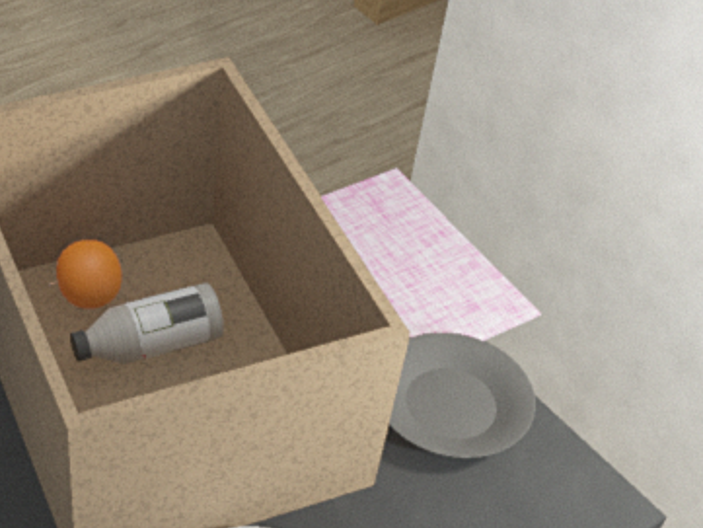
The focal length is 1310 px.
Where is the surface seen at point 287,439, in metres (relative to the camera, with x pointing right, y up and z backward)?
(-0.055, -0.153, -1.136)

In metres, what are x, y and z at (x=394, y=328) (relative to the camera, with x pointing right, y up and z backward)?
(0.036, -0.054, -1.107)

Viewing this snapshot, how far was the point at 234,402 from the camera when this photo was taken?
106.3 centimetres

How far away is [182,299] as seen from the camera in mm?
1316

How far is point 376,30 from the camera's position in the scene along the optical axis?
9.419 ft

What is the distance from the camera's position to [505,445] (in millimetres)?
1286

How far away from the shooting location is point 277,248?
1.312m

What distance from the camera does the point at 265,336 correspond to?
137.4 cm

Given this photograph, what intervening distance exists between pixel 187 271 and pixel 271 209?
17.2cm

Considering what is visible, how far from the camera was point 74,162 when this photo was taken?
1.330 meters

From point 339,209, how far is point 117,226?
26.5cm

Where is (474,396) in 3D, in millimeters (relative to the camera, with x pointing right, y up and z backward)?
(124, -135, -1347)

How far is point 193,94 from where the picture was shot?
134.2cm

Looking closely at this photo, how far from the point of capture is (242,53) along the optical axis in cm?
276.0

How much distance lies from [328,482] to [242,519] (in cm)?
8.8
